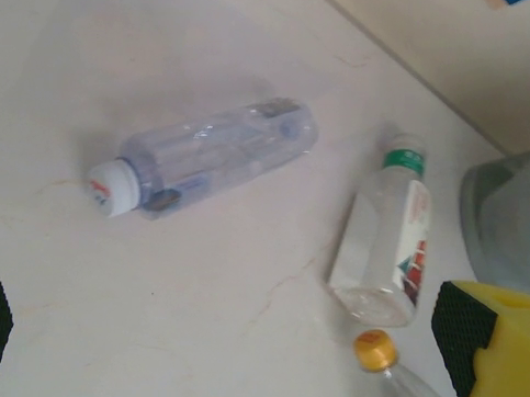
State the lateral offset of the white cap with respect to the gripper tips.
=> left by 5.6 cm
Would the gripper still be short of the white cap after advancing 6.1 cm in the direction it points? Write 1 for yes and 0 for no.
=> 1
